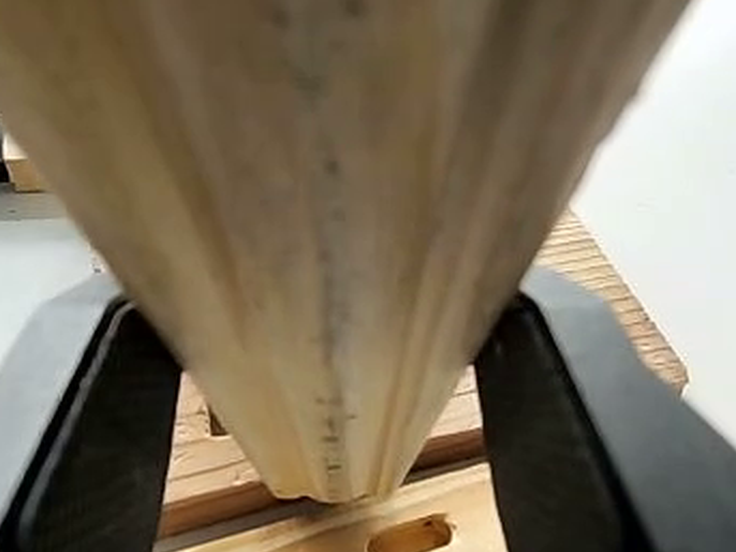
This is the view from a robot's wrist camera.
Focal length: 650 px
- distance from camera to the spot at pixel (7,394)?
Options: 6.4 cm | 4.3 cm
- 6.4 cm
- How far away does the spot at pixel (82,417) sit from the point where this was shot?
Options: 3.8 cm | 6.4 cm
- 6.4 cm
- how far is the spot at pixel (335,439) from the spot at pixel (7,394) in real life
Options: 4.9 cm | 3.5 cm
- 4.9 cm
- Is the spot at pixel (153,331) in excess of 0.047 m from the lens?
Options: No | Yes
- Yes
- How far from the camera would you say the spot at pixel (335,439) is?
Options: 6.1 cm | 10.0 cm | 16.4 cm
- 10.0 cm
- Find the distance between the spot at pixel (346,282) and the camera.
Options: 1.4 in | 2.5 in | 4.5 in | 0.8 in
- 2.5 in
